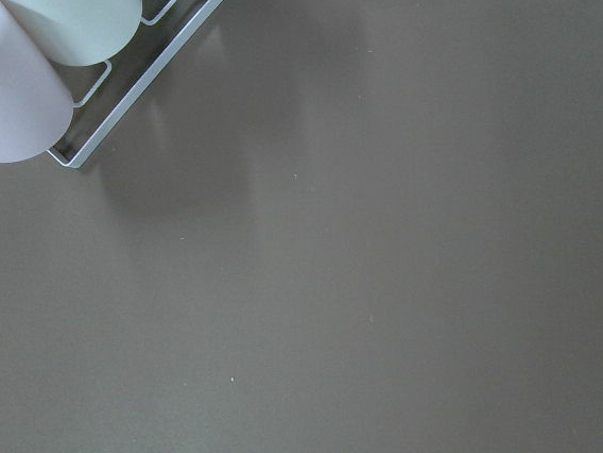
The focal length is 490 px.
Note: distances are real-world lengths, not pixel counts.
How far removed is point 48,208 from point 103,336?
0.114 m

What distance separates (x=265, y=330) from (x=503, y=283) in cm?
18.4

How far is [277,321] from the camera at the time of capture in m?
0.387

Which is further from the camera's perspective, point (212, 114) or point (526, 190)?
point (212, 114)

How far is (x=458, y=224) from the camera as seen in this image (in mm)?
370

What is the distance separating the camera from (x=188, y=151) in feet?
1.304

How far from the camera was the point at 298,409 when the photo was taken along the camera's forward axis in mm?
384

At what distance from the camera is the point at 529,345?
36.3 cm

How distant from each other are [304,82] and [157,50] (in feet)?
0.401

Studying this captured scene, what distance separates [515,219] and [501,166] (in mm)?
41

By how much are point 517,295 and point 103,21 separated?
0.338 metres

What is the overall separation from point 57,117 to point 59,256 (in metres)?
0.132

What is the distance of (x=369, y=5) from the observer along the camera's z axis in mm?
380

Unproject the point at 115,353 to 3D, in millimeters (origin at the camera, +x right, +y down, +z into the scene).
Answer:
(-150, 102, 403)

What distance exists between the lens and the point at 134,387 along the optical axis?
401 mm

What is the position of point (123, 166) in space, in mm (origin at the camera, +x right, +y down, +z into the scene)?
(-144, -49, 404)

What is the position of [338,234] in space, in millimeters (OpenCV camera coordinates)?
(28, 6, 382)

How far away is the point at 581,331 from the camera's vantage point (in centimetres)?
35.8

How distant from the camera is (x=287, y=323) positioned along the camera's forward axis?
1.267ft
